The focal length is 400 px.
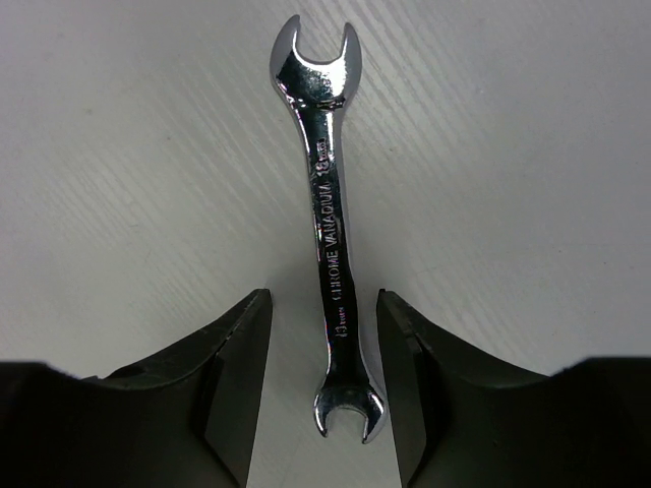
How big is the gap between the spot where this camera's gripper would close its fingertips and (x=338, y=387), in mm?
34

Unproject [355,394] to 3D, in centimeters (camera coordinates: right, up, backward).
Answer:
(1.3, -5.7, -14.9)

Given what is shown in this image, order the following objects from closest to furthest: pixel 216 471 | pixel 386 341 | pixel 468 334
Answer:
pixel 216 471
pixel 386 341
pixel 468 334

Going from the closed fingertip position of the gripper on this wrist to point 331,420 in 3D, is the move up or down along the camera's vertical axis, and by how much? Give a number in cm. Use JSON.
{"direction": "down", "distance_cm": 4.8}

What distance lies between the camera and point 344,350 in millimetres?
147

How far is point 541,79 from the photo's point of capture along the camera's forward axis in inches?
5.27

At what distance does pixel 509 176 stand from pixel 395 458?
0.115 metres

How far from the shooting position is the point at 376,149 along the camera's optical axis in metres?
0.140

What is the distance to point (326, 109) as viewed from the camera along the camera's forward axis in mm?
136

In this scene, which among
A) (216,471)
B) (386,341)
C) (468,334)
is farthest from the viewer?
(468,334)

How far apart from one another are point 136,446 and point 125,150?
11.7cm

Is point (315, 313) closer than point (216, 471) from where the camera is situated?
No

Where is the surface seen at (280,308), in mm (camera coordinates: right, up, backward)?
(-16, -25, -150)

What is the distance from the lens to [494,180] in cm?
13.9

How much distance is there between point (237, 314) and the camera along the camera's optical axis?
0.115 metres

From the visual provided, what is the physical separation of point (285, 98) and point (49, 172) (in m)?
0.091

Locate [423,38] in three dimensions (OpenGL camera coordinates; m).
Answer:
(0.034, 0.069, -0.133)

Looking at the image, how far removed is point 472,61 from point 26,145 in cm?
16.1

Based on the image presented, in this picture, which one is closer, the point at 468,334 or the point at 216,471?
the point at 216,471

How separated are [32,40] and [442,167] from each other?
151 millimetres

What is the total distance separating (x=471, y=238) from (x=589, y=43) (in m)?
0.075

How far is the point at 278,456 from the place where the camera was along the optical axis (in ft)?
0.523

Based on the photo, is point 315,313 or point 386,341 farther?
point 315,313

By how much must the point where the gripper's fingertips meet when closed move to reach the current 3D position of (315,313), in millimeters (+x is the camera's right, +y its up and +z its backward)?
(-2, -6, 0)

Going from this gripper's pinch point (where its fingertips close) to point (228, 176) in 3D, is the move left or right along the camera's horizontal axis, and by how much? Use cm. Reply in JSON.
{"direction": "left", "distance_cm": 3.3}

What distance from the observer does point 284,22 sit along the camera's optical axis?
13.5cm

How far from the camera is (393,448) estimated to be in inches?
6.15
